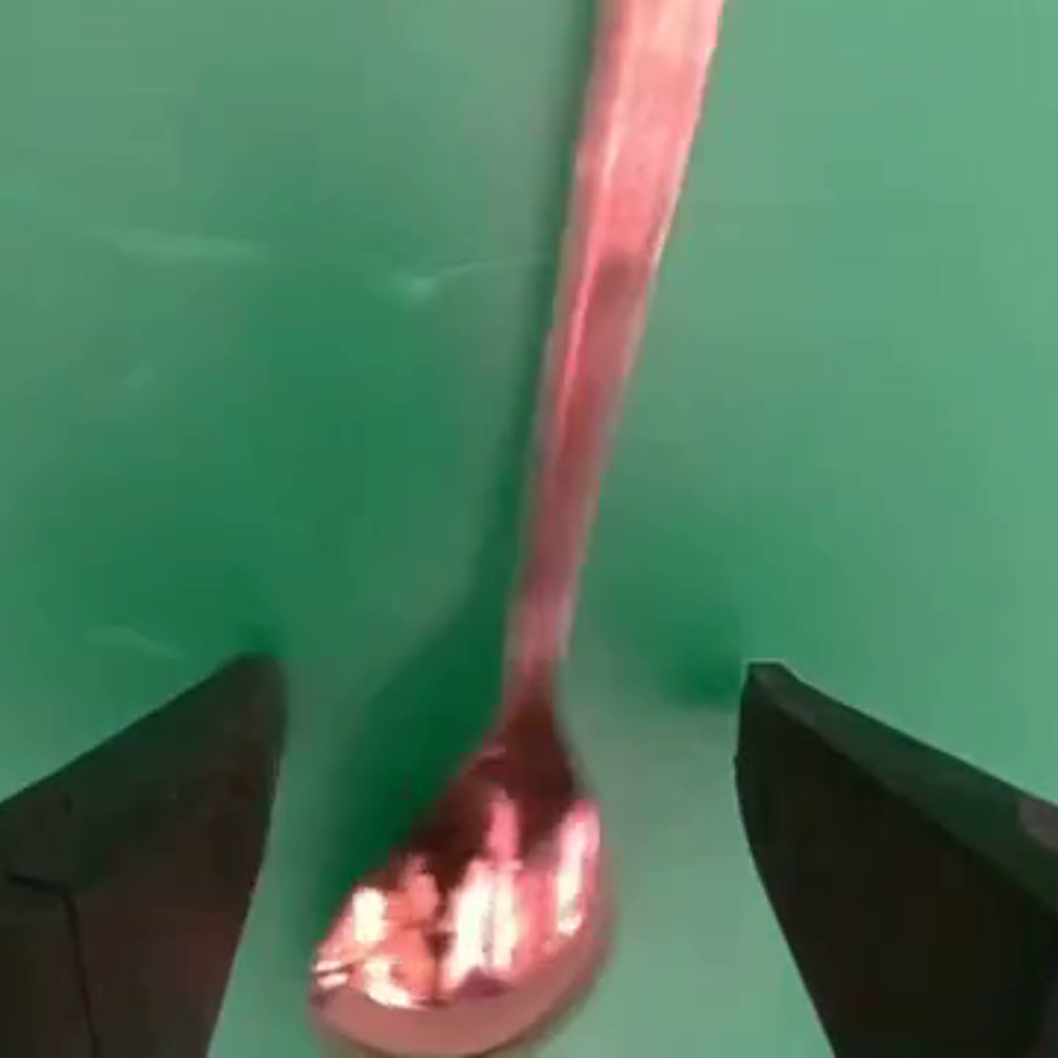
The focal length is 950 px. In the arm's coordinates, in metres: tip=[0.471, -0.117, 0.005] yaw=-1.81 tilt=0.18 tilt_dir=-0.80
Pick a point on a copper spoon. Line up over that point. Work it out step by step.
Copper spoon: at (483, 880)
Spot straight below the gripper: (504, 687)
Offset right in the image ≈ -0.003 m
Offset up in the image ≈ -0.023 m
Image right, in the arm's axes = (cos(yaw), sin(yaw)) = (cos(-1.81), sin(-1.81)) = (-0.237, -0.972)
Image up, in the arm's axes = (-sin(yaw), cos(yaw)) = (0.972, -0.237)
Move = offset right × image right + offset up × image up = -0.003 × (-0.237, -0.972) + (-0.023) × (0.972, -0.237) = (-0.022, 0.008) m
New position = tip + move = (0.471, -0.117) + (-0.022, 0.008) = (0.449, -0.109) m
Length of the move = √((-0.022)² + 0.008²) = 0.023 m
Lined up before the move (within 0.02 m)? 0.023 ≥ 0.02, so no
